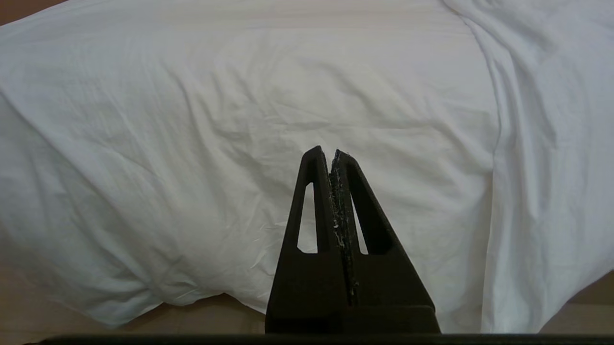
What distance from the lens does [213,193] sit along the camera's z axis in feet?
1.341

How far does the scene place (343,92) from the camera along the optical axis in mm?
377

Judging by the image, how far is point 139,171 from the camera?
15.92 inches

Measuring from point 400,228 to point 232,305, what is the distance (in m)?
0.513

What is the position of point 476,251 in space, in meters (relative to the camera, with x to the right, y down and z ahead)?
(0.219, 0.103, 0.399)

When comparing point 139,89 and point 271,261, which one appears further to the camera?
point 271,261

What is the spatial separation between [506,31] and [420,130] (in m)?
0.198

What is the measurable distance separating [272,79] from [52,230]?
1.312 ft

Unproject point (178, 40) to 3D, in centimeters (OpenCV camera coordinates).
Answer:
(-17.5, -17.8, 41.6)

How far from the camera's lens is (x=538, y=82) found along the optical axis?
1.146ft

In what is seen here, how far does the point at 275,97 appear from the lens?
14.99 inches

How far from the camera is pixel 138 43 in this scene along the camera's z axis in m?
0.417

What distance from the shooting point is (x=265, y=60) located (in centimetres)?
39.8

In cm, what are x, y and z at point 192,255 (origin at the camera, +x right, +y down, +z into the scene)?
(-16.3, 11.7, 43.5)

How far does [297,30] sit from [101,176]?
12.99 inches

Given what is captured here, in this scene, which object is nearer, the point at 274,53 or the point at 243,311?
the point at 274,53

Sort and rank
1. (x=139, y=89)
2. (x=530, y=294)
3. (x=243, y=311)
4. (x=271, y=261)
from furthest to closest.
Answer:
(x=243, y=311), (x=271, y=261), (x=139, y=89), (x=530, y=294)

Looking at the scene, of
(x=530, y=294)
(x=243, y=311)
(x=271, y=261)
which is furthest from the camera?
(x=243, y=311)

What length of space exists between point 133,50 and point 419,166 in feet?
1.316

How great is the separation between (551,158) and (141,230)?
509mm

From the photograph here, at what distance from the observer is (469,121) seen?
1.192 feet

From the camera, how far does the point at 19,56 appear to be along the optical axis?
16.62 inches

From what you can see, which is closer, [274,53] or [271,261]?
[274,53]
